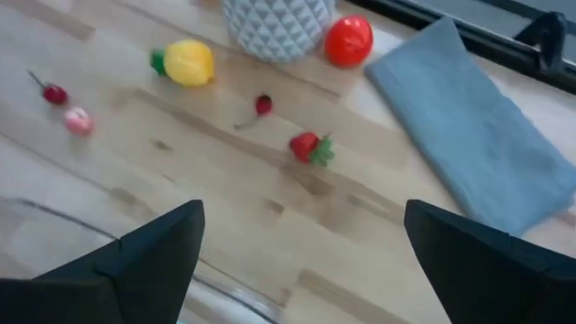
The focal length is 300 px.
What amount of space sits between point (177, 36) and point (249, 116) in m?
0.147

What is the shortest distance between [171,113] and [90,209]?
5.28 inches

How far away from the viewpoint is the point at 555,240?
0.304 metres

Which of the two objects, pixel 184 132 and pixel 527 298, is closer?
pixel 527 298

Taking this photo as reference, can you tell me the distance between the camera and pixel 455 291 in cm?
8.3

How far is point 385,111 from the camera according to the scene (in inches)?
13.57

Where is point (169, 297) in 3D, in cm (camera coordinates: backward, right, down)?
(-7.9, -3.2, 3.6)

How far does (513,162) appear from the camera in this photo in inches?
12.55

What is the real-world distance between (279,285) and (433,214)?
0.764 feet

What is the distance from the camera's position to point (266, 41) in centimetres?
31.9

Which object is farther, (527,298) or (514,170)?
(514,170)

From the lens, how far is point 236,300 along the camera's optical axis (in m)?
0.290

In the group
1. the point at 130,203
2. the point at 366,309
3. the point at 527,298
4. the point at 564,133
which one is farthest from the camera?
the point at 564,133

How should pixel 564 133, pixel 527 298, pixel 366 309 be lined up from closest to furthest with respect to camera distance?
pixel 527 298 → pixel 366 309 → pixel 564 133

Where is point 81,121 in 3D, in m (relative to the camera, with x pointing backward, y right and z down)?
(-0.325, -0.227, -0.045)

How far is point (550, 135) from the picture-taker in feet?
1.103

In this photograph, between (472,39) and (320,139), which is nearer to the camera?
(320,139)

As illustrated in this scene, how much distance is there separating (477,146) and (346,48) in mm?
179

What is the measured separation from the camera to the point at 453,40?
343 millimetres

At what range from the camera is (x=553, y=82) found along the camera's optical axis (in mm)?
350

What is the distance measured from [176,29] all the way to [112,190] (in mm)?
213

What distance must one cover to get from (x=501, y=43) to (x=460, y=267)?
1.245 feet

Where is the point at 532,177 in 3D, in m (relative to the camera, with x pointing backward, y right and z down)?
(-0.313, 0.258, 0.016)
